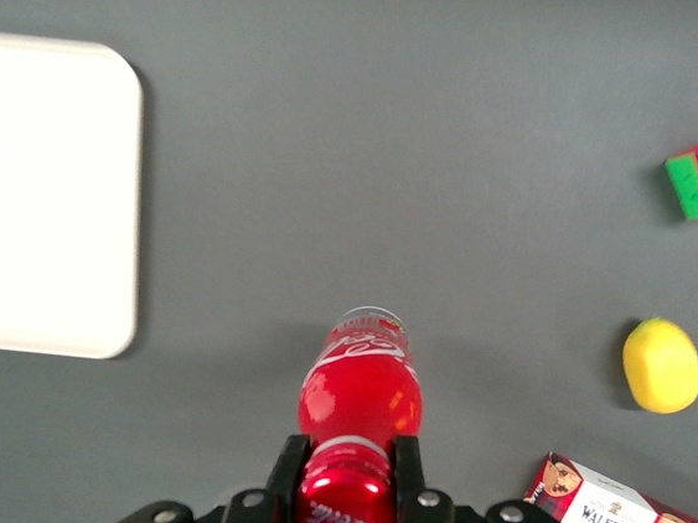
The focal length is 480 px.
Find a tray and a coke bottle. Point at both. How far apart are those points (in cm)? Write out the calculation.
Tray: at (50, 200), depth ≈ 41.7 cm
Coke bottle: at (358, 389), depth ≈ 17.9 cm
Difference in the image plane ≈ 30.6 cm
Depth difference = 41.7 − 17.9 = 23.8 cm
Total distance = √(difference in the image plane² + depth difference²) = √(30.6² + 23.8²) = 38.8 cm
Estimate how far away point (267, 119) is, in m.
0.41
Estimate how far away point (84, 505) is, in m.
0.46
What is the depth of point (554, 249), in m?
0.42
